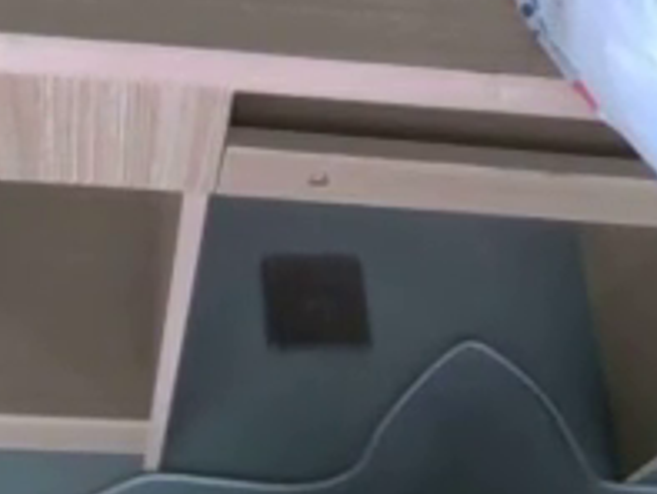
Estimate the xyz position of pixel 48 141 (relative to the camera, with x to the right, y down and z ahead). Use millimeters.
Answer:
(-146, -54, 554)

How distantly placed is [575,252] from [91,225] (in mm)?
588

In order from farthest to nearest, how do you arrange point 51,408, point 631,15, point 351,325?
1. point 351,325
2. point 51,408
3. point 631,15

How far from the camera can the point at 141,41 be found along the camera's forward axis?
0.476 m

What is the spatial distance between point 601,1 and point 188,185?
10.20 inches

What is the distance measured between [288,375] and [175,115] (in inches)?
26.21

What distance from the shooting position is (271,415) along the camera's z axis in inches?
45.15

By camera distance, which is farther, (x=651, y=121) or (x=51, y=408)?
(x=51, y=408)

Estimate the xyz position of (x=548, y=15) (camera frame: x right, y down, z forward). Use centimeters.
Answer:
(9.7, -10.2, 48.1)

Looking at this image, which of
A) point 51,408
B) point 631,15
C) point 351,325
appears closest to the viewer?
point 631,15

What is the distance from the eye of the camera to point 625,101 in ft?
1.490

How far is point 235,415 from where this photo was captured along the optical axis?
114.0 centimetres

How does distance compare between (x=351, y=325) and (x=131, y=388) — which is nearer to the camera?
(x=131, y=388)

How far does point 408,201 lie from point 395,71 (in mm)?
138

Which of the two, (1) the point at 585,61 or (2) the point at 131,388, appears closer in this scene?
(1) the point at 585,61

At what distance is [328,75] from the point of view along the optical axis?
0.500 m

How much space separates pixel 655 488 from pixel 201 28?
89.1 centimetres

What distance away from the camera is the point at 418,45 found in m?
0.512

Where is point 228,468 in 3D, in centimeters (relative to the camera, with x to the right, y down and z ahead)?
(-10.3, 22.4, 111.1)

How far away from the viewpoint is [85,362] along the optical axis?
3.281ft

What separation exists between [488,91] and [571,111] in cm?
5.0

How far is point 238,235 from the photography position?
1247 millimetres

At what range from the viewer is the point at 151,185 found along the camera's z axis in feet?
1.966
